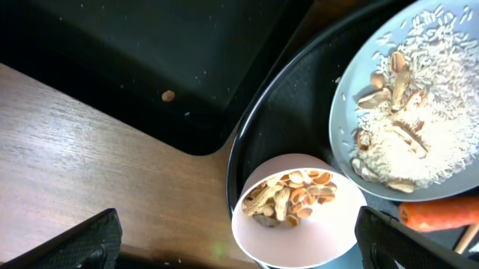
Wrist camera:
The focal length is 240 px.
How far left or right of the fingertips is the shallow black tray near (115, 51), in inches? left 4.1 inches
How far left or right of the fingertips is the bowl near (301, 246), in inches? right 2.6 inches
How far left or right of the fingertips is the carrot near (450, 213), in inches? right 8.3 inches
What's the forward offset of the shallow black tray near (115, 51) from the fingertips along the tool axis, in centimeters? around 14.4 centimeters
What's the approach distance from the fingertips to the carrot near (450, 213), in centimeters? around 11.0 centimeters
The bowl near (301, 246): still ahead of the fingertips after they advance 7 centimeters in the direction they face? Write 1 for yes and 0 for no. 1
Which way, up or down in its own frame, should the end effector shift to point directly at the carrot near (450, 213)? down
